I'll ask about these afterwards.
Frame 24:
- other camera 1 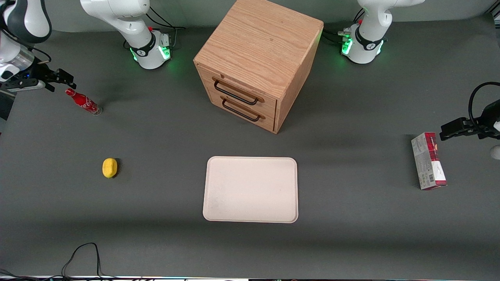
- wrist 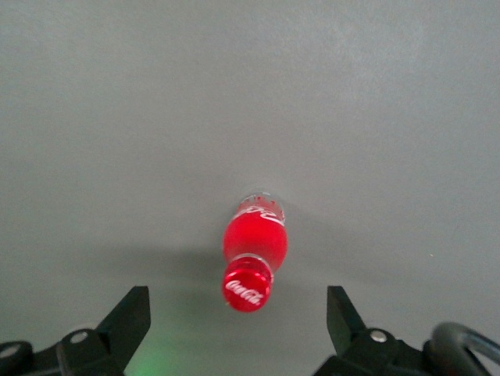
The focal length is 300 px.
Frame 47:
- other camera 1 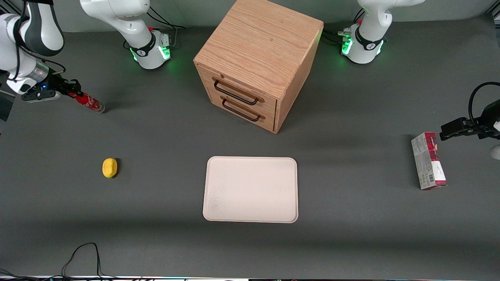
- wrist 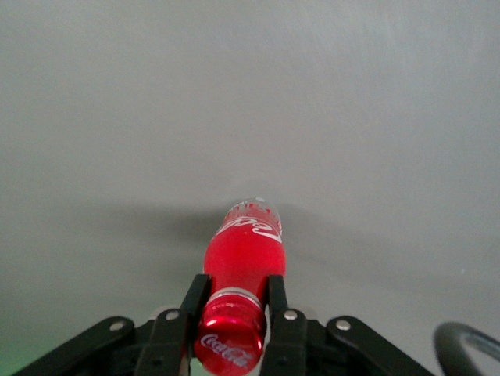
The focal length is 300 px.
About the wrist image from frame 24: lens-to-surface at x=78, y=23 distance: 324 millimetres.
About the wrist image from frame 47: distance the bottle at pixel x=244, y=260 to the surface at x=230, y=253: 10 millimetres.
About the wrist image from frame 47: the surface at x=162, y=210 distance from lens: 338 millimetres.
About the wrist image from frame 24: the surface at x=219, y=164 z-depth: 342 millimetres.
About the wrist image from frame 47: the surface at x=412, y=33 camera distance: 287 millimetres.
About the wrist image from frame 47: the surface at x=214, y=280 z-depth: 145 millimetres.
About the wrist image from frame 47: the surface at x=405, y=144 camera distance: 312 millimetres.
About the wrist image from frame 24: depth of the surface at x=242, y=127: 335 millimetres.
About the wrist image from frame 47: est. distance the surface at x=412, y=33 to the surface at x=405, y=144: 106 millimetres.
